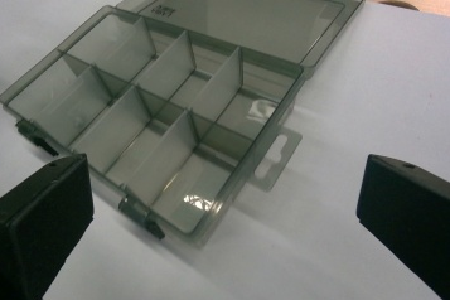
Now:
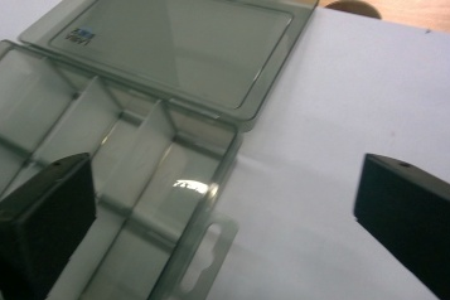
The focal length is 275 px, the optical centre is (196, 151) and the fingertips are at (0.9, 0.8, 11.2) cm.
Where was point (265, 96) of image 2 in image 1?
[322, 55]
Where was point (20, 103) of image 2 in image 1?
[119, 50]
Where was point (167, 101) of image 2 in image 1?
[244, 48]
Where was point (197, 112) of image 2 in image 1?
[270, 57]
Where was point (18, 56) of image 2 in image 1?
[113, 20]
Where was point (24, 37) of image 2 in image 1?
[121, 6]
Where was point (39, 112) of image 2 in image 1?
[128, 62]
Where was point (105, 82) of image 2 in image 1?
[190, 38]
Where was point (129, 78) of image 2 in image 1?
[210, 35]
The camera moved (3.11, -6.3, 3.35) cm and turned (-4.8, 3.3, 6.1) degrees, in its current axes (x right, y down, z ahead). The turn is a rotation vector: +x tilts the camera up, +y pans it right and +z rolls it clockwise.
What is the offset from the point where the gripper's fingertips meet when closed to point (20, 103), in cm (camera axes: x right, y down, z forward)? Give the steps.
In image 1: (119, 50)
Lens distortion: small
Corrected for the turn = (119, 50) rotated by (4.8, -3.3, -6.1) degrees = (86, 31)
Disparity in y = 31 - 103 = -72 px
Pixels from centre = 31 - 151 = -120 px
Depth = (focal length * move down - pixels from centre * move ahead) / disparity = (275 * (-6.3) - (-120) * 3.35) / (-72) = (-1732.5 - (-402)) / (-72) = -1330.5 / (-72) = 18.5 cm
Right of the camera ~ -12.0 cm
Down from the camera ~ -3.3 cm
Offset = (right, down, depth) - fingertips = (-12.0, -3.3, 18.5) - (0.9, 0.8, 11.2) = (-12.9, -4.1, 7.3) cm
Between the fingers? no
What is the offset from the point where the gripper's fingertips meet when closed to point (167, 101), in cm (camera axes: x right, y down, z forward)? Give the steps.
In image 1: (244, 48)
Lens distortion: small
Corrected for the turn = (244, 48) rotated by (4.8, -3.3, -6.1) degrees = (217, 18)
Disparity in y = 18 - 101 = -83 px
Pixels from centre = 18 - 151 = -133 px
Depth = (focal length * move down - pixels from centre * move ahead) / disparity = (275 * (-6.3) - (-133) * 3.35) / (-83) = (-1732.5 - (-445.55)) / (-83) = -1286.95 / (-83) = 15.5 cm
Right of the camera = (x - centre x) * depth / focal length = (167 - 196) * 15.5 / 275 = -1.6 cm
Down from the camera = (y - centre y) * depth / focal length = (101 - 151) * 15.5 / 275 = -2.8 cm
Offset = (right, down, depth) - fingertips = (-1.6, -2.8, 15.5) - (0.9, 0.8, 11.2) = (-2.5, -3.6, 4.3) cm
Between the fingers? no
